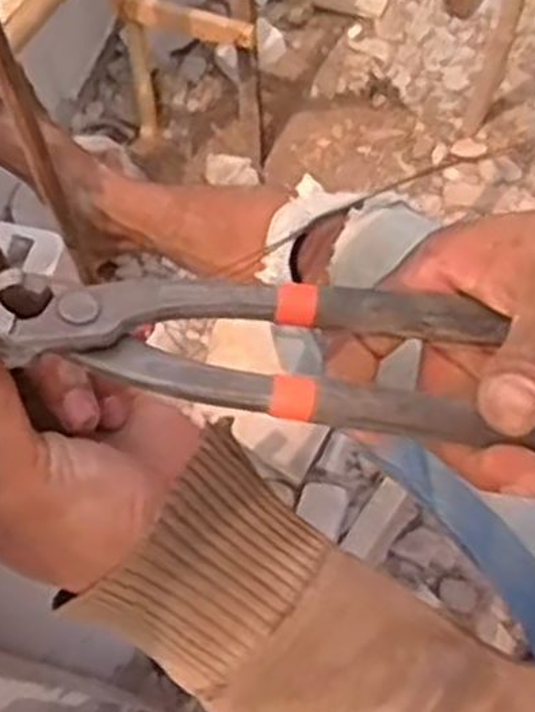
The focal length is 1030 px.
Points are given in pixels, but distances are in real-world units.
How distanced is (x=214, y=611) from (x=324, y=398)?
0.08 metres

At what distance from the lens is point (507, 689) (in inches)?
14.53

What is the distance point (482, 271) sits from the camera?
1.110 ft

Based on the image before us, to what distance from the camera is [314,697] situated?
34.7cm

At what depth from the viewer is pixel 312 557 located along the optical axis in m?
0.36

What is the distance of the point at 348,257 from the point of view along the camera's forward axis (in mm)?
680

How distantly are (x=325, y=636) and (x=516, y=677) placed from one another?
0.08 metres

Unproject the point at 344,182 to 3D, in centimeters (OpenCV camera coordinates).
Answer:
(21.9, -48.7, 292.8)

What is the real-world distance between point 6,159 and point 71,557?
29.68 inches

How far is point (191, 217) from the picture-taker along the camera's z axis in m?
0.89

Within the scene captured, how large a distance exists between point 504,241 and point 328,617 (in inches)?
5.58

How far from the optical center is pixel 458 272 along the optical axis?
0.34 m

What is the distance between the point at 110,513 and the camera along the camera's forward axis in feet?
1.06

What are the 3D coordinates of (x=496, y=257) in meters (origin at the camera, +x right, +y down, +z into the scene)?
(0.075, -0.032, 0.336)

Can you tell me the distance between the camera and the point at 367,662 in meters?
0.35

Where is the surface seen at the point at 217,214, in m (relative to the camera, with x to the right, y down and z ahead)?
(-0.041, -0.115, 0.857)

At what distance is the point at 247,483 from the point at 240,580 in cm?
3.6

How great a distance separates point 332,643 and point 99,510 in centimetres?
9.5
